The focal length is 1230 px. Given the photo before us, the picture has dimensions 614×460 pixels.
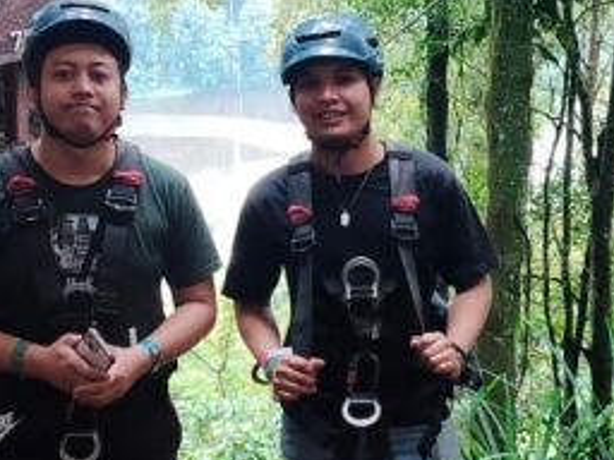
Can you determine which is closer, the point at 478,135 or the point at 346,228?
the point at 346,228

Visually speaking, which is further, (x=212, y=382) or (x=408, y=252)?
(x=212, y=382)

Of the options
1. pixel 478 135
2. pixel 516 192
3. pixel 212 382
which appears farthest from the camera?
pixel 212 382

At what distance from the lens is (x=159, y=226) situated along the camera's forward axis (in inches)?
101

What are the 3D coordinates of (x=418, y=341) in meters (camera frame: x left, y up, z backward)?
(-0.22, -0.22, -2.42)

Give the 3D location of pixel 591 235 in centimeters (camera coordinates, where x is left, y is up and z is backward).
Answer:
(-214, -4, -920)

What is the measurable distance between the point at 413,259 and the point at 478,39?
18.4 feet

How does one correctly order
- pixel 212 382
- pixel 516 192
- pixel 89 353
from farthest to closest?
pixel 212 382 > pixel 516 192 > pixel 89 353

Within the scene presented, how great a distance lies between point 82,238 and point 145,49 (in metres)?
15.9

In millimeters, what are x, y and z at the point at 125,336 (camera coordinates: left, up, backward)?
(365, -215, -2539)

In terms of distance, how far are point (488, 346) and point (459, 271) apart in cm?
439

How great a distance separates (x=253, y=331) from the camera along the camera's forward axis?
2.64 meters

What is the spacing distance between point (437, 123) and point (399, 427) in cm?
679

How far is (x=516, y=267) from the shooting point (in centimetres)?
691

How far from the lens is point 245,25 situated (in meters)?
16.2

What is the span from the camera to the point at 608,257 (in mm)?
8776

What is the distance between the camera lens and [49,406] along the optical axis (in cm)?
250

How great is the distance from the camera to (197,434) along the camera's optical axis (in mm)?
8673

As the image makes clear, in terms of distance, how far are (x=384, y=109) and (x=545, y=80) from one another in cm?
317

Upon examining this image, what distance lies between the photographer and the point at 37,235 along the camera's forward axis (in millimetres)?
2470

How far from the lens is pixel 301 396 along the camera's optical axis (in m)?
2.50

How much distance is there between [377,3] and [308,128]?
7030 millimetres
